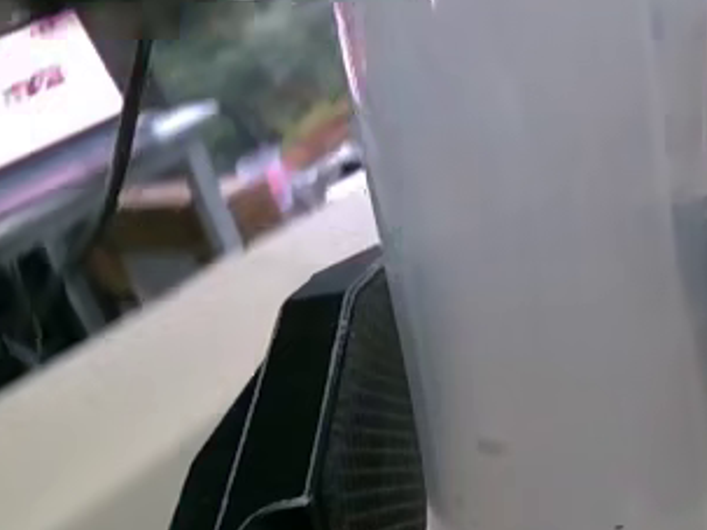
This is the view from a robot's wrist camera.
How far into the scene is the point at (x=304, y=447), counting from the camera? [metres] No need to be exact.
about 0.07 m
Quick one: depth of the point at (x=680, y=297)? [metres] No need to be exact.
about 0.08 m
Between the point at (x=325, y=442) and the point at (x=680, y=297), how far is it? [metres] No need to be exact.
about 0.04 m
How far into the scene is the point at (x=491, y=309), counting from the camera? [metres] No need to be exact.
about 0.08 m
